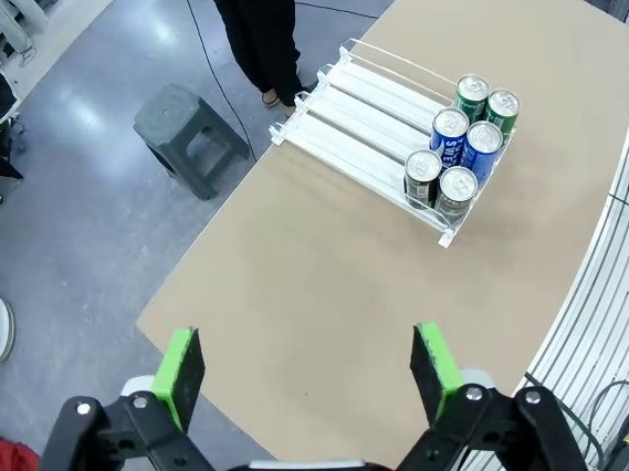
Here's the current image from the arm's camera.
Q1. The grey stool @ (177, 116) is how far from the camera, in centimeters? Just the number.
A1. 146.4

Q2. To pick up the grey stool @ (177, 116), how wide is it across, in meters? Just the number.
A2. 0.294

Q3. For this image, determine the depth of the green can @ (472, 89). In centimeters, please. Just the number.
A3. 54.8

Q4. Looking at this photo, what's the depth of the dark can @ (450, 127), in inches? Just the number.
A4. 21.0

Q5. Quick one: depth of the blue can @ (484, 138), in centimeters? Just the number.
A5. 51.5

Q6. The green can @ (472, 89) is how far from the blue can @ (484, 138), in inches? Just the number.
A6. 3.5

